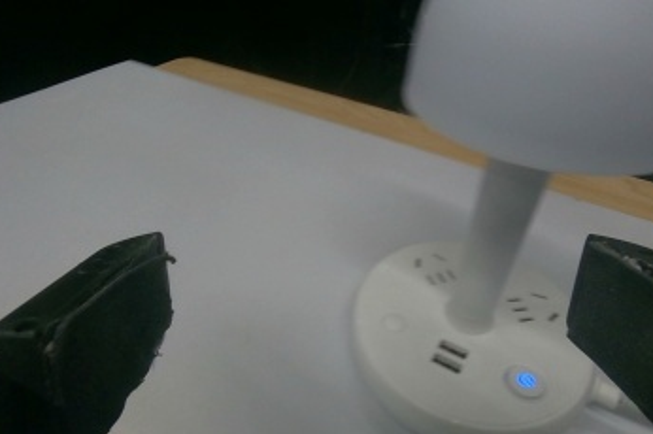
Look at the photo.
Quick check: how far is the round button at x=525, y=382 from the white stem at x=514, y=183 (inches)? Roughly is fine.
I'd say 4 inches.

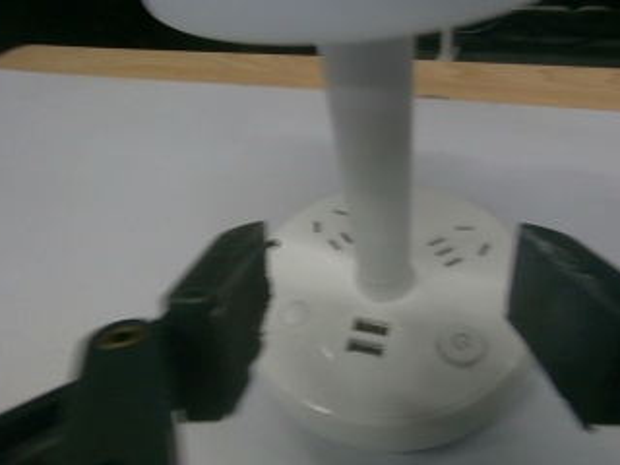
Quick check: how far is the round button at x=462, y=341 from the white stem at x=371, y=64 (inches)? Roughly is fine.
I'd say 4 inches.

